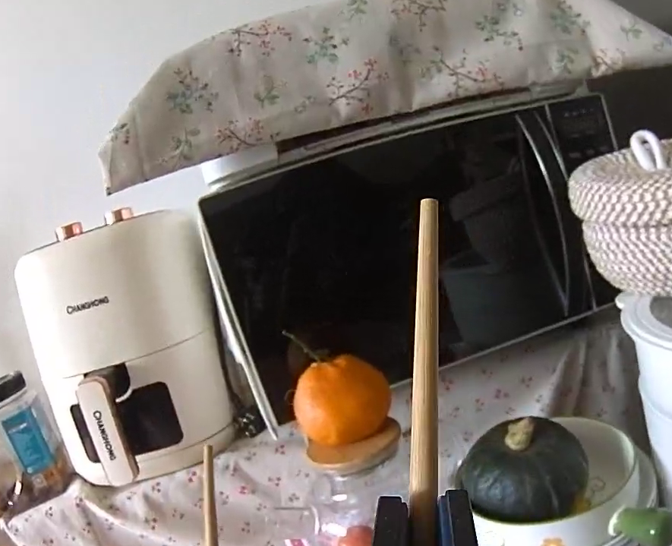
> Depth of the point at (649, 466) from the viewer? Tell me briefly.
Maybe 37.6 centimeters.
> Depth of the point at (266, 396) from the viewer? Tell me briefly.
Maybe 55.2 centimeters.
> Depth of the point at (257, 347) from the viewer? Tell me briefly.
Maybe 54.7 centimeters.
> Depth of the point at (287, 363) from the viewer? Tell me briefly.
Maybe 55.2 centimeters.
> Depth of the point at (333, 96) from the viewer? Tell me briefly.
Maybe 51.4 centimeters.
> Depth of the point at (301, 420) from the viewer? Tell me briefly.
Maybe 45.7 centimeters.
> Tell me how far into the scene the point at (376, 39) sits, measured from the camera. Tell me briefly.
Somewhere near 51.2 centimeters.
